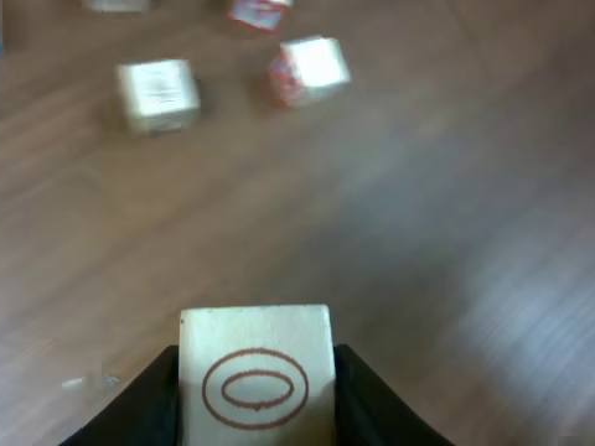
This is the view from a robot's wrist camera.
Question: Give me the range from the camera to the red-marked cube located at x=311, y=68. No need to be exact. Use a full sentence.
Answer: Looking through the camera, the red-marked cube located at x=311, y=68 is about 24 centimetres away.

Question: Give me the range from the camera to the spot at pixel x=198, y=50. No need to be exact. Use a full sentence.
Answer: Looking through the camera, the spot at pixel x=198, y=50 is about 25 centimetres away.

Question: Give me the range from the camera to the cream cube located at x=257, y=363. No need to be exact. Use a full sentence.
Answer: Looking through the camera, the cream cube located at x=257, y=363 is about 8 centimetres away.

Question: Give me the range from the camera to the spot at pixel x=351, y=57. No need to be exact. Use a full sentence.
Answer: Looking through the camera, the spot at pixel x=351, y=57 is about 29 centimetres away.

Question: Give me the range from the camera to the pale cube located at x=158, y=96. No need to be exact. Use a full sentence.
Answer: Looking through the camera, the pale cube located at x=158, y=96 is about 21 centimetres away.

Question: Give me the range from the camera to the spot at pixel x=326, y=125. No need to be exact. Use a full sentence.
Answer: Looking through the camera, the spot at pixel x=326, y=125 is about 28 centimetres away.

